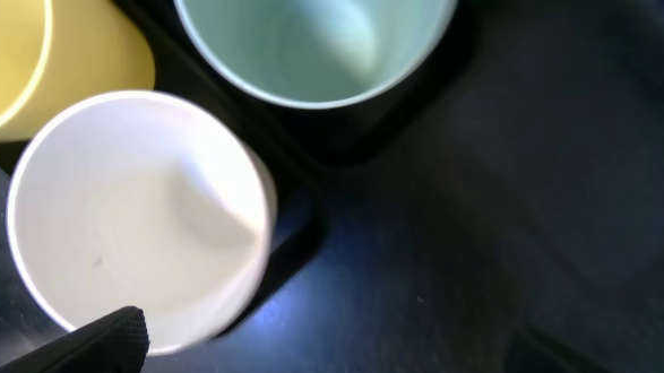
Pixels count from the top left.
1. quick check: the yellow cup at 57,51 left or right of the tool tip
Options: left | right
left
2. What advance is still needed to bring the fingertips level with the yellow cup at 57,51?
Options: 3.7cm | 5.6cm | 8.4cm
3.7cm
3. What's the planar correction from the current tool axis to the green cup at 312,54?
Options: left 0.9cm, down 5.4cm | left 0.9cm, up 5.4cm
left 0.9cm, up 5.4cm
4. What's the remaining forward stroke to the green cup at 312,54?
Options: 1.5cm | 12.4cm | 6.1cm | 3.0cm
12.4cm
